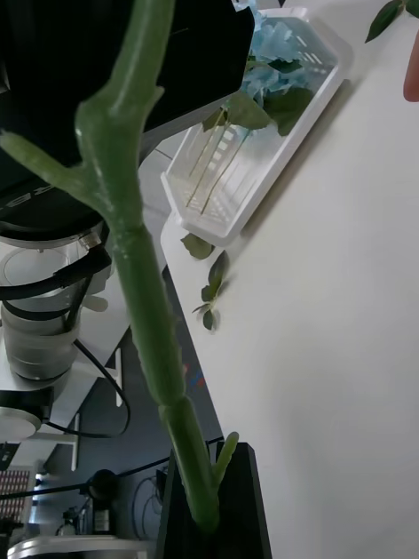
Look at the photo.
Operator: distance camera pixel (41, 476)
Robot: 4108mm
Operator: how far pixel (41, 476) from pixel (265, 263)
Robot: 4753mm
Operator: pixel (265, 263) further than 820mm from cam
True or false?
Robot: false
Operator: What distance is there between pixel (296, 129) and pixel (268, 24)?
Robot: 188mm
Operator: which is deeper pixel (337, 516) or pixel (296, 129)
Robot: pixel (296, 129)
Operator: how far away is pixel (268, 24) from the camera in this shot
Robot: 568mm
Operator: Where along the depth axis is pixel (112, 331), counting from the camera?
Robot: 3223mm
